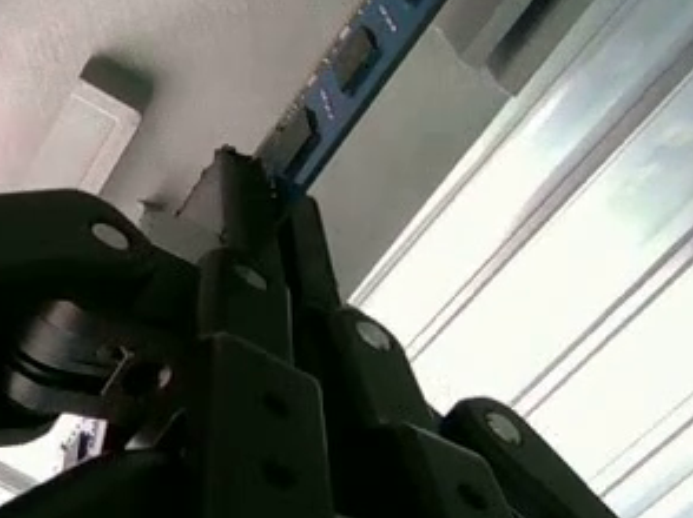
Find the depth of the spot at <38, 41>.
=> Around 8.5 inches.
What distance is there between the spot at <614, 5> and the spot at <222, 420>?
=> ~6.8 inches
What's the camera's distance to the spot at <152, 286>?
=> About 4.6 inches from the camera.
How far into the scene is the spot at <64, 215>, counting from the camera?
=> 4.4 inches from the camera.
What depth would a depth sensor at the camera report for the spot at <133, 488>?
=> Roughly 3.3 inches.
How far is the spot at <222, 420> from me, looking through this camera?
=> Looks like 3.5 inches.
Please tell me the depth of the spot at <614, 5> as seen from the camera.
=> Approximately 9.0 inches.
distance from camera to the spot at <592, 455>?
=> 11.5 inches from the camera.
